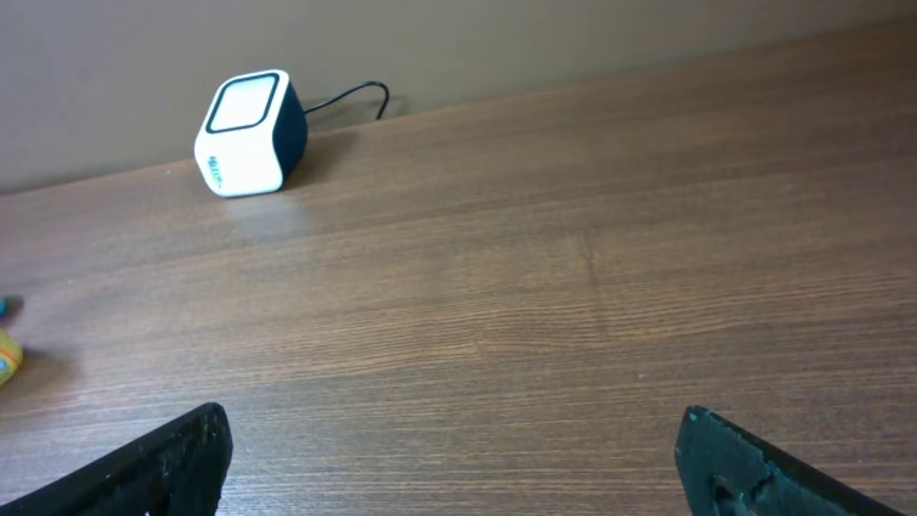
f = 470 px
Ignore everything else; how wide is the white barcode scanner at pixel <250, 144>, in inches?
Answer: Probably around 4.4 inches.
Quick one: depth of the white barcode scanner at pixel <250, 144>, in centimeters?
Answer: It's 45.2 centimeters away.
